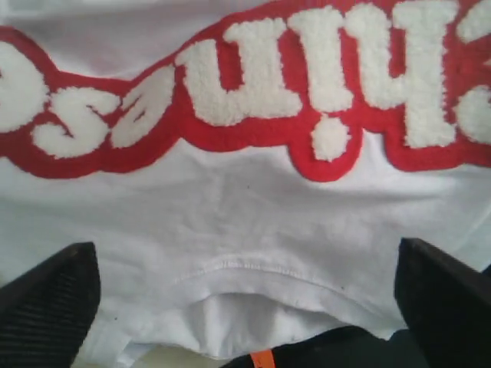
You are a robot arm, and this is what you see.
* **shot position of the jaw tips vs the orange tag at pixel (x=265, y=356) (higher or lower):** higher
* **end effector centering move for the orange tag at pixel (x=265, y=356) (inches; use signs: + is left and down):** [-0.5, 5.5]
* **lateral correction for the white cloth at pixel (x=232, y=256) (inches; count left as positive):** 0.3
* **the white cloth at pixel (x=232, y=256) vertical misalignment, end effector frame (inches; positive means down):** 1.7
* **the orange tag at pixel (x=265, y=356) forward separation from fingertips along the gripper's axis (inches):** 3.7
